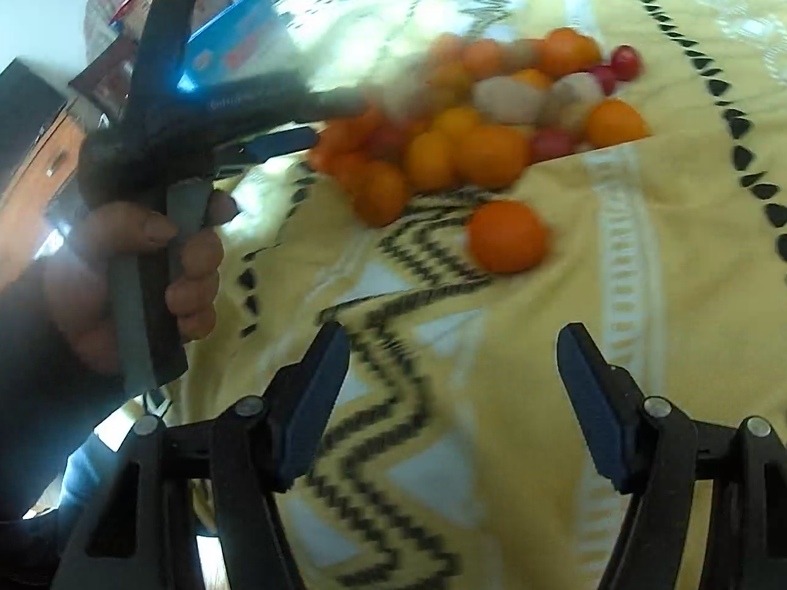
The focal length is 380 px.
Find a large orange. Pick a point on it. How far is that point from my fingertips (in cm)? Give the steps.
Where the fingertips would meet: pixel (449, 344), depth ≈ 12.9 cm
Large orange: pixel (506, 235), depth ≈ 17.0 cm
Forward = object depth - fingertip depth = 17.0 - 12.9 = 4.1 cm
Right of the fingertips ≈ 2.6 cm
Down from the fingertips ≈ -3.8 cm
Total distance = √(forward² + right² + down²) = √(4.1² + 2.6² + (-3.8)²) = 6.2 cm
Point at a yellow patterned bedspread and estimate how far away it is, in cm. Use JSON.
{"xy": [454, 510], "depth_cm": 10.8}
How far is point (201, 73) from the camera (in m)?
0.307
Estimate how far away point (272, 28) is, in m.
0.391
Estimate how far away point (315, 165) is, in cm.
28.7
